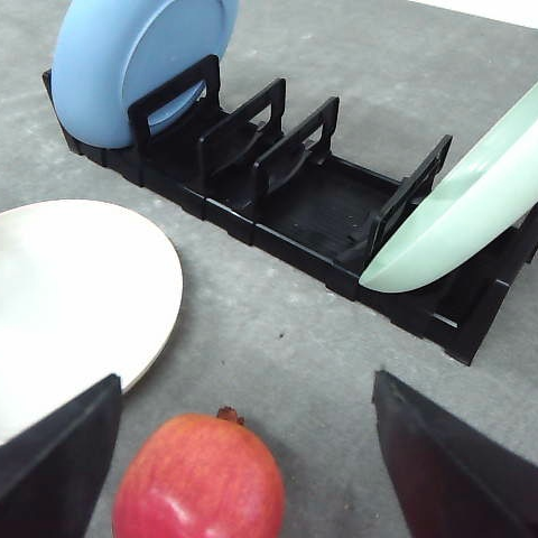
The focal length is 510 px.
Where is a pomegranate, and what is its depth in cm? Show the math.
Pixel: (201, 476)
Endpoints: (126, 471), (279, 471)
Apparent size = 279 − 126 = 153 px
Actual size ≈ 7.0 cm
Depth = focal length × actual size / apparent size = 510 × 7.0 / 153 = 23.3 cm
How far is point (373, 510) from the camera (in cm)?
26.8
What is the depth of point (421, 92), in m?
0.523
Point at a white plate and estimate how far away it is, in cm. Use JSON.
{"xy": [24, 314], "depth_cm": 36.5}
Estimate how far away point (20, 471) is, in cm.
8.0
